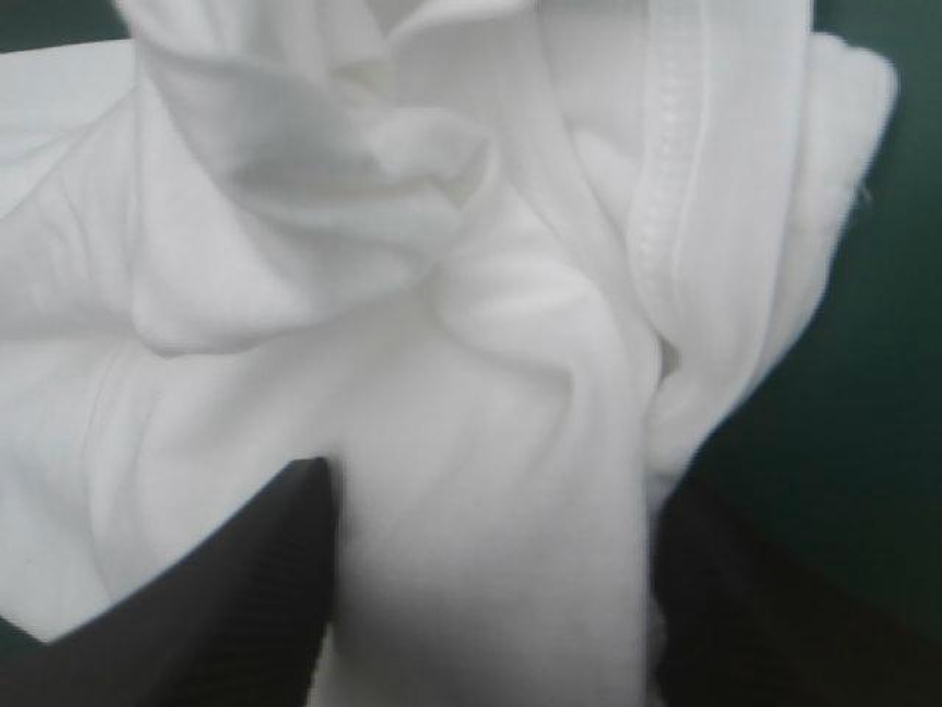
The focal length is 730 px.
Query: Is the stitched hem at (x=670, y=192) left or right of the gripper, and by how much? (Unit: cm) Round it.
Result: 3 cm right
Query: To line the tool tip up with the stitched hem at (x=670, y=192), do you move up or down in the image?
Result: Up
